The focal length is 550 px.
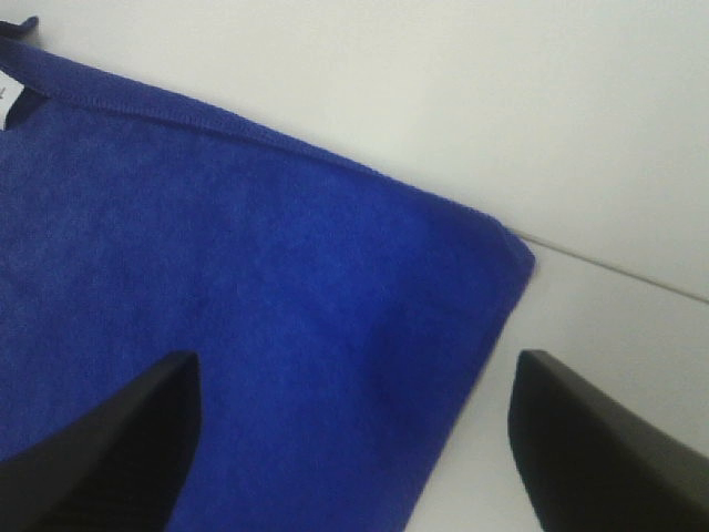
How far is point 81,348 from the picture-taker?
0.815 feet

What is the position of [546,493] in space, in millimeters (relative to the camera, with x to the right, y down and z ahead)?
(36, 46, 104)

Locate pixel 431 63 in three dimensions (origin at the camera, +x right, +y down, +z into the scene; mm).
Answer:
(38, -90, 275)

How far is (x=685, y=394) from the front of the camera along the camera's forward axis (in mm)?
226

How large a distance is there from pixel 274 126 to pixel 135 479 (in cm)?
20.7

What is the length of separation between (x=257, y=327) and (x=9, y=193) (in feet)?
0.476

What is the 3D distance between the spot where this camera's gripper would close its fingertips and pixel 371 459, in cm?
12.0

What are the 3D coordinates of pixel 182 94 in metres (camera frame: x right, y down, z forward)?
(-0.085, -0.075, 0.275)

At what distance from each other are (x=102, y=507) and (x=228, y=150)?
0.694 ft

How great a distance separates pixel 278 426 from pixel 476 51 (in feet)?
0.651

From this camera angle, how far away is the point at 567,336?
0.773ft

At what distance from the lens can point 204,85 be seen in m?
0.283

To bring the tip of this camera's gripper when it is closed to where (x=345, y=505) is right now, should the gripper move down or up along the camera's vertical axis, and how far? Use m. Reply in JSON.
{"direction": "down", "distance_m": 0.072}

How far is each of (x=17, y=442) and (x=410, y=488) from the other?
168mm

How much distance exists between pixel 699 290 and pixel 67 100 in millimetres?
307

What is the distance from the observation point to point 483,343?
0.235 meters

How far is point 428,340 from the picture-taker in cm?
23.6

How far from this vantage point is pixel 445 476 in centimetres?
22.6

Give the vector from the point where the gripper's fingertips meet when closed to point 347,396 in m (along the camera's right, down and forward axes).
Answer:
(-0.003, 0.032, 0.113)

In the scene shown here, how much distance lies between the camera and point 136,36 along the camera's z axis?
293 millimetres

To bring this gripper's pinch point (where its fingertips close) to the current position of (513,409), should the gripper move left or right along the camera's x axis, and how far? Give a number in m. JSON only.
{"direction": "right", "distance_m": 0.034}

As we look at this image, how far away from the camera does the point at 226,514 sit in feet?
0.738
